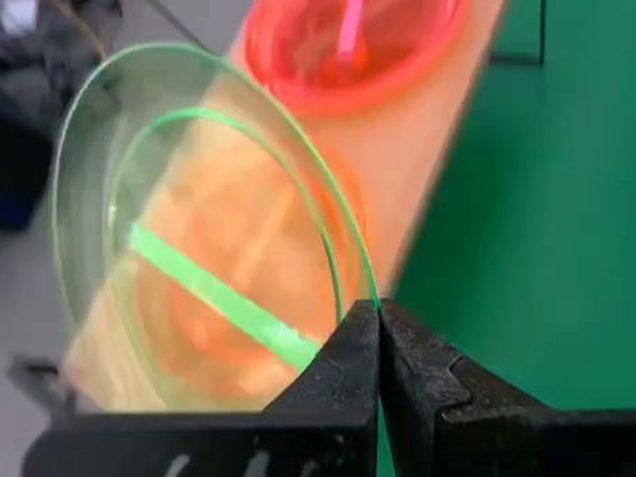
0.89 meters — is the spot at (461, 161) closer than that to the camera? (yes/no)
Yes
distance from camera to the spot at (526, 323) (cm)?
It's about 31.3 centimeters away.
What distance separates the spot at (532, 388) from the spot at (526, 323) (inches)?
1.8 inches or so.
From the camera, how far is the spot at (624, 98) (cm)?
Roughly 33.8 centimeters from the viewpoint.
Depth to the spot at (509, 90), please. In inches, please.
That's 15.2 inches.
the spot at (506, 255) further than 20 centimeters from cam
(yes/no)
Yes
